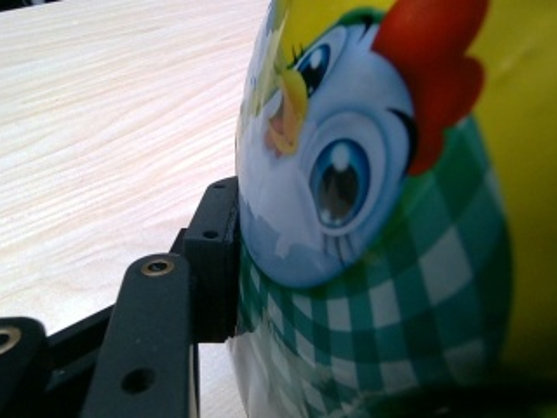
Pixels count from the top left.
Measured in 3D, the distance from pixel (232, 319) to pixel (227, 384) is 84 mm.
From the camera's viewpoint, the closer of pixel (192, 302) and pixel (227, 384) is pixel (192, 302).
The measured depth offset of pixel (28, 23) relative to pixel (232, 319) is 275 mm.
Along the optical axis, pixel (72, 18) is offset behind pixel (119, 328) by 314 mm.
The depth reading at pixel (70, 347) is 75 mm.
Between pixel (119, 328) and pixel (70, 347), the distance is 18 mm.
